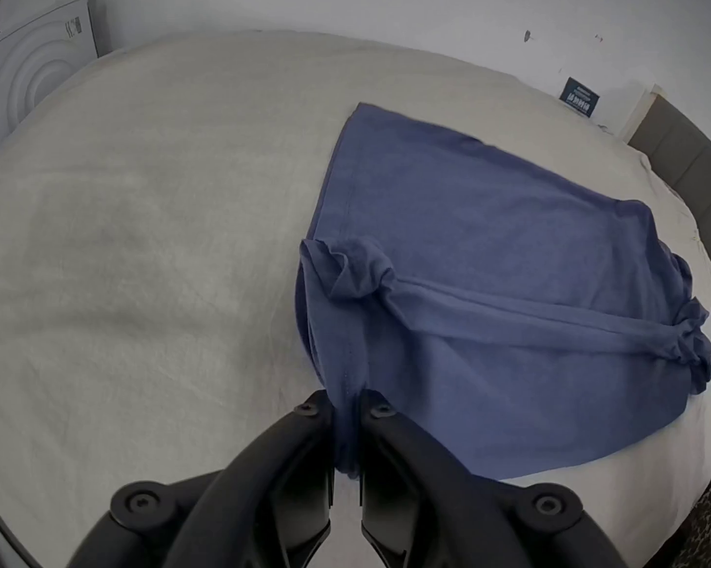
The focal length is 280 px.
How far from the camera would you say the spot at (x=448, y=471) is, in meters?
Approximately 0.059 meters.
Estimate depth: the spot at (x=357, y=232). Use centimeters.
About 18.7 centimeters from the camera.
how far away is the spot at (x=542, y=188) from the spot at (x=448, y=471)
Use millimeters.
About 314 millimeters apart.
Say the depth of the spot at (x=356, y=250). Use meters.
It's about 0.169 meters away.
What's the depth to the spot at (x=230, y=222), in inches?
7.1 inches, roughly.
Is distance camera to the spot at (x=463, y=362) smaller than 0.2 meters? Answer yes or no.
Yes.
